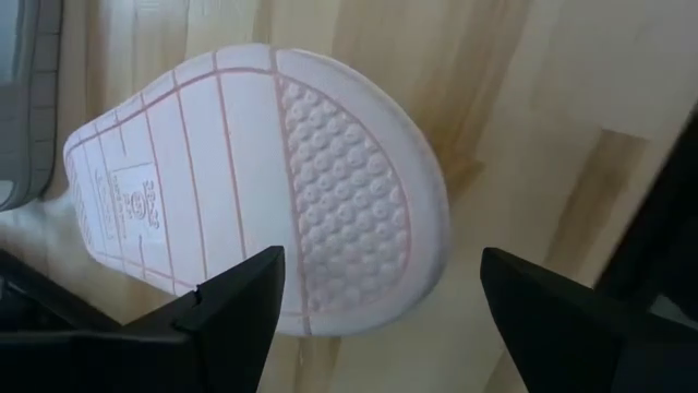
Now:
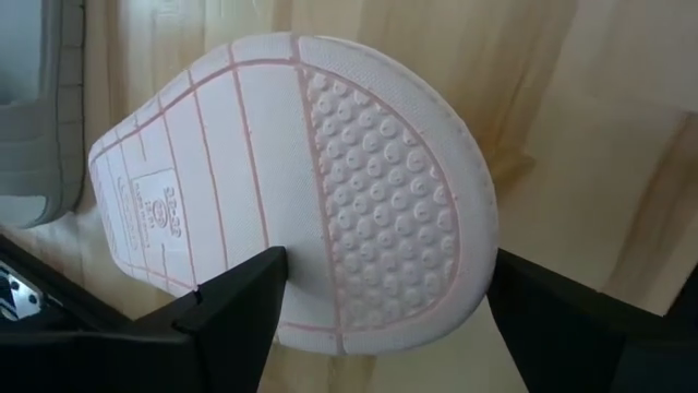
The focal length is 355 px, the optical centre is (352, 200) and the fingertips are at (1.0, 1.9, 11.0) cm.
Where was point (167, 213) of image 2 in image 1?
[145, 205]
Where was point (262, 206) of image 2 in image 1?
[239, 200]
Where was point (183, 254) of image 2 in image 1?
[161, 245]
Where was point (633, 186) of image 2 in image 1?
[562, 188]
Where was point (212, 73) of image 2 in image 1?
[195, 77]
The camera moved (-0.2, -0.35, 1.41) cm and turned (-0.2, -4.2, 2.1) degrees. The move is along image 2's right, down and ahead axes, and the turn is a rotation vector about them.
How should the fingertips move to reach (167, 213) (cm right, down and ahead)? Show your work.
In image 1: (145, 205)
Lens distortion: small
Corrected for the turn = (145, 205) rotated by (0.2, 4.2, -2.1) degrees = (179, 210)
Parallax in x = 179 - 167 = 12 px
Pixels from centre = 179 - 352 = -173 px
Depth = (focal length · move right - pixels from centre · move ahead) / parallax = (355 · (-0.2) - (-173) · 1.41) / 12 = (-71 - (-243.93)) / 12 = 172.93 / 12 = 14.4 cm
Right of the camera = (x - centre x) · depth / focal length = (167 - 352) · 14.4 / 355 = -7.5 cm
Down from the camera = (y - centre y) · depth / focal length = (213 - 200) · 14.4 / 355 = 0.5 cm
From the fingertips = (right, down, depth) - fingertips = (-7.5, 0.5, 14.4) - (1.0, 1.9, 11.0) = (-8.5, -1.4, 3.4) cm
Would closing now pinch that exact spot? no
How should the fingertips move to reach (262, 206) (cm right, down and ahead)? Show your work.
In image 1: (239, 200)
Lens distortion: small
Corrected for the turn = (239, 200) rotated by (0.2, 4.2, -2.1) degrees = (267, 202)
Parallax in x = 267 - 262 = 5 px, too small to triangulate
Depth ≈ 11.2 cm
Right of the camera = (x - centre x) · depth / focal length = (262 - 352) · 11.2 / 355 = -2.8 cm
Down from the camera = (y - centre y) · depth / focal length = (206 - 200) · 11.2 / 355 = 0.2 cm
From the fingertips = (right, down, depth) - fingertips = (-2.8, 0.2, 11.2) - (1.0, 1.9, 11.0) = (-3.8, -1.7, 0.2) cm
Would closing now pinch that exact spot? maybe
